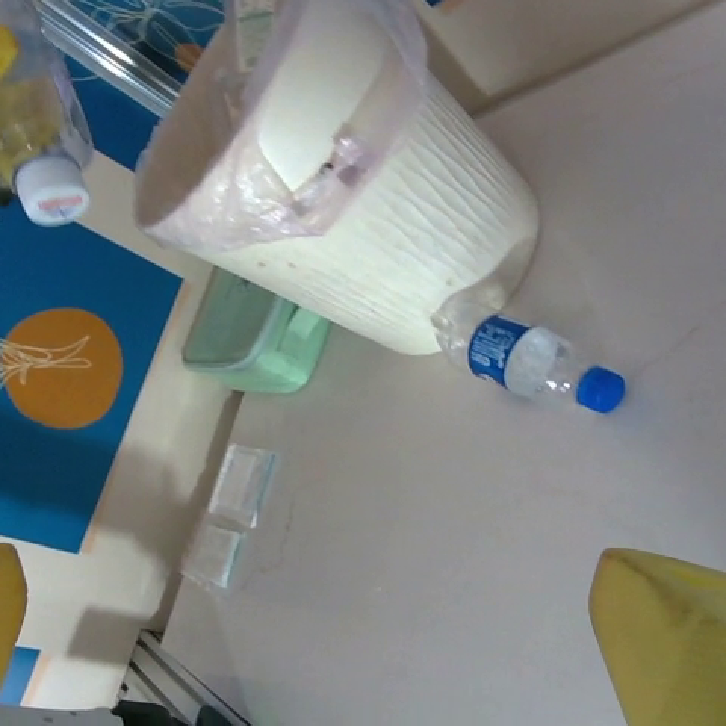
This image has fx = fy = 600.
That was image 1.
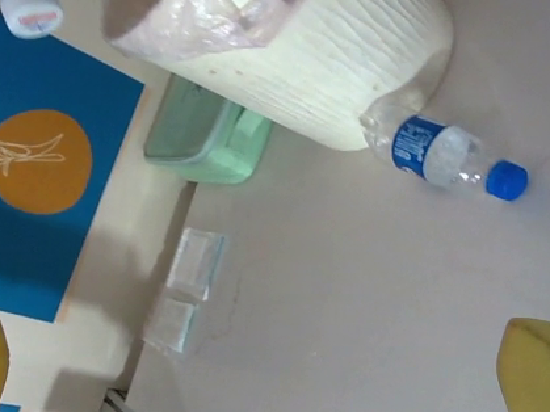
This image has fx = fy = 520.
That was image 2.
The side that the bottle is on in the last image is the right.
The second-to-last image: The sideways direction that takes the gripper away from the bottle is left.
